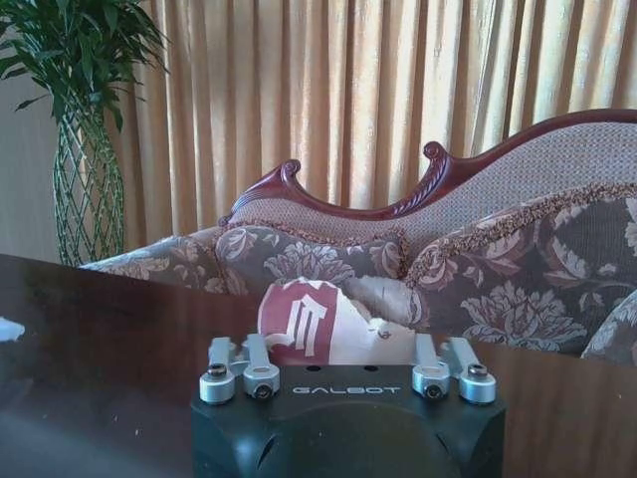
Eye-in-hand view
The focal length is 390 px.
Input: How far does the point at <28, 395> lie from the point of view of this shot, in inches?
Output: 8.6 in
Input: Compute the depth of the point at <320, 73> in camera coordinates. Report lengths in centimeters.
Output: 200.4 cm
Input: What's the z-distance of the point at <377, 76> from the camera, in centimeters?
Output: 188.6 cm
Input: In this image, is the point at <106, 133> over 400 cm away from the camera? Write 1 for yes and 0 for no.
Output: 0
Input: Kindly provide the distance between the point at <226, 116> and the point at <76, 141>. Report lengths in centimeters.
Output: 81.0 cm
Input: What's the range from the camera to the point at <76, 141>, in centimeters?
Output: 174.0 cm
